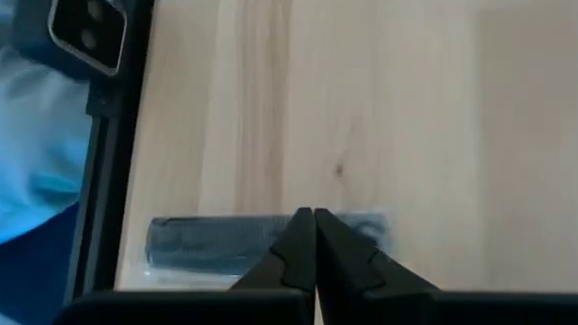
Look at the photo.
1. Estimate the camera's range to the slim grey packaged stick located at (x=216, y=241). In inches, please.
6.8 in
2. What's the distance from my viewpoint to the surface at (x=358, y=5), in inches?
7.2 in
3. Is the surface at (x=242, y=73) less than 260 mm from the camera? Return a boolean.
True
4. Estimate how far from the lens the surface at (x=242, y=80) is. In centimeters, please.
19.0 cm
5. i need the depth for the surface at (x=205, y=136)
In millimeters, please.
187 mm
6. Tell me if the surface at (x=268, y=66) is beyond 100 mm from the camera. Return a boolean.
True
